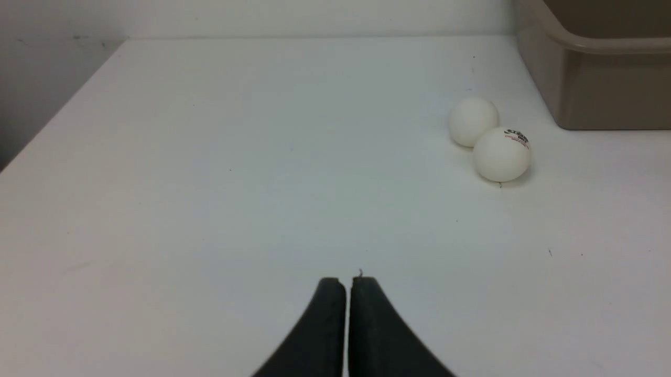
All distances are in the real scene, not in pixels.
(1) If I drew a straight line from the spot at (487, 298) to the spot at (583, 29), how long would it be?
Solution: ~36.3 centimetres
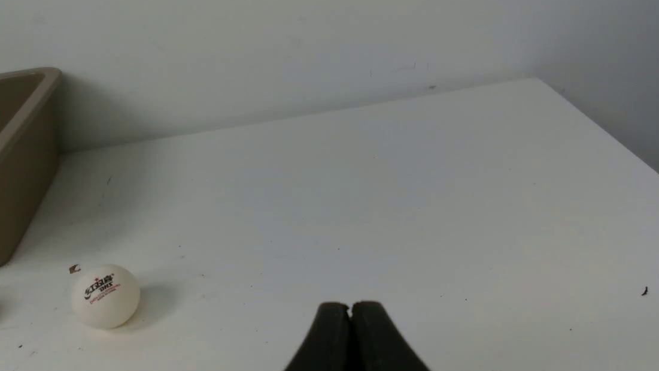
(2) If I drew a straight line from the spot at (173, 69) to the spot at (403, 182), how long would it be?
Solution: ~25.5 centimetres
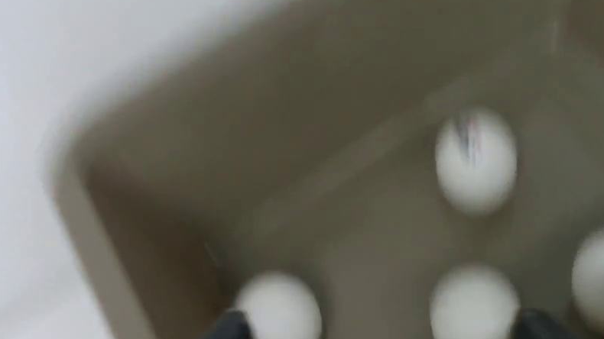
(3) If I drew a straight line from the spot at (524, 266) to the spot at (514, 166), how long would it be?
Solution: ~4.8 centimetres
